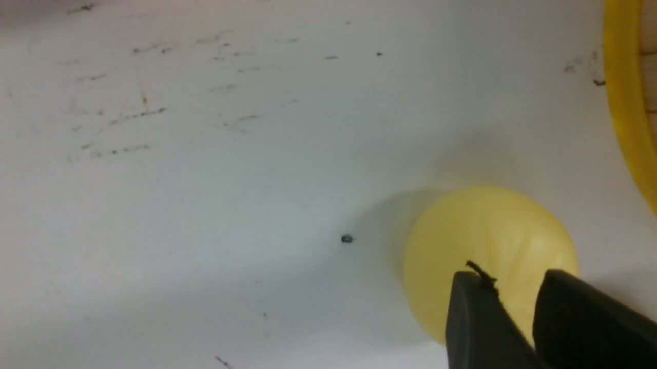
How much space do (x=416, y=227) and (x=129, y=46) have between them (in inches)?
4.22

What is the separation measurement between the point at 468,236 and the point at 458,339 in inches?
1.51

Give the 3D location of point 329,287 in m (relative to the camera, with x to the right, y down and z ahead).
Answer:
(0.000, 0.035, 0.166)

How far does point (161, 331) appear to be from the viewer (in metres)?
0.161

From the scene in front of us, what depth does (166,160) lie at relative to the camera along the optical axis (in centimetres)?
15.1

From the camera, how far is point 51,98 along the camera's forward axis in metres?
0.143

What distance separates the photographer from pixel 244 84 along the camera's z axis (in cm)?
14.9

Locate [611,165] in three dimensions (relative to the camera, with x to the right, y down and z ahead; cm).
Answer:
(10.2, -0.9, 17.1)

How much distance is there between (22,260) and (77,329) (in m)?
0.029

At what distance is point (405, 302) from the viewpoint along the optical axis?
0.170 metres

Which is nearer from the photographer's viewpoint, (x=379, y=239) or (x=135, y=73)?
(x=135, y=73)

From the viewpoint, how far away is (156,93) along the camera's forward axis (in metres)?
0.146

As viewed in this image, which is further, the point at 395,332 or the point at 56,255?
the point at 395,332

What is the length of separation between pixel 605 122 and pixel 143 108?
0.522ft

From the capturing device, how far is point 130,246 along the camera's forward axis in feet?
0.507

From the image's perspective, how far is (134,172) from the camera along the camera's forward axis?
0.150m

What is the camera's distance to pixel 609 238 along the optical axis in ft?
0.577

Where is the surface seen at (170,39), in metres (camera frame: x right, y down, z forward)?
(-0.050, -0.047, 0.144)

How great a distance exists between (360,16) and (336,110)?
31 millimetres

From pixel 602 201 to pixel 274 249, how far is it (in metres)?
0.122
